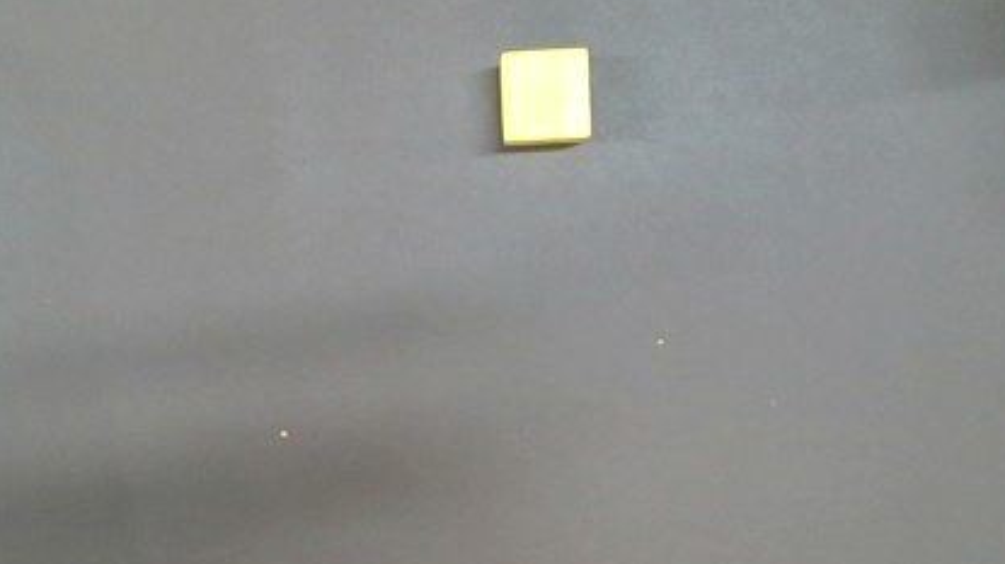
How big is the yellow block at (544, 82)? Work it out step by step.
True span: about 5.1 cm
Edge pixels: (543, 49), (547, 143)
Span in pixels = sqrt((547 - 543)^2 + (143 - 49)^2) = 94 px
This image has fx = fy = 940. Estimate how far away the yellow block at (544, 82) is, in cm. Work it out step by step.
Distance = focal length * true span / span in pixels = 940 * 5.1 / 94 = 51.0 cm
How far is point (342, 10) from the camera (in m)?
0.555
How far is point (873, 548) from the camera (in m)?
0.588
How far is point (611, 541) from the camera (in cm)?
59.4
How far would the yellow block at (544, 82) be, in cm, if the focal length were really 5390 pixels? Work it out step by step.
Distance = focal length * true span / span in pixels = 5390 * 5.1 / 94 = 292.4 cm
